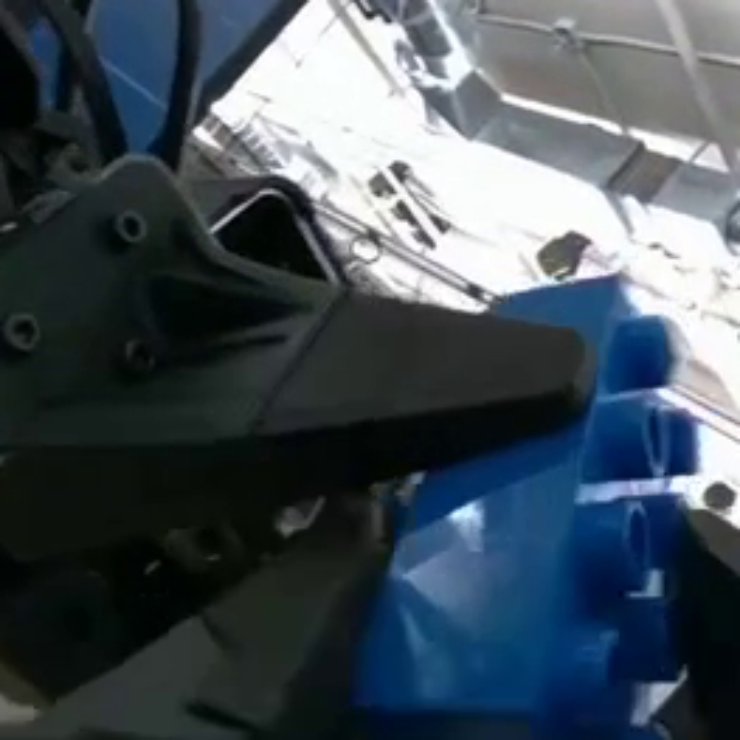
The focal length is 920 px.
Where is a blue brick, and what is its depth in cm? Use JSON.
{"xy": [516, 645], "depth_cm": 8.6}
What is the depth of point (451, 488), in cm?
10.1
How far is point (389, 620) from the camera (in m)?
0.091
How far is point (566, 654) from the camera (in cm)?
8.6
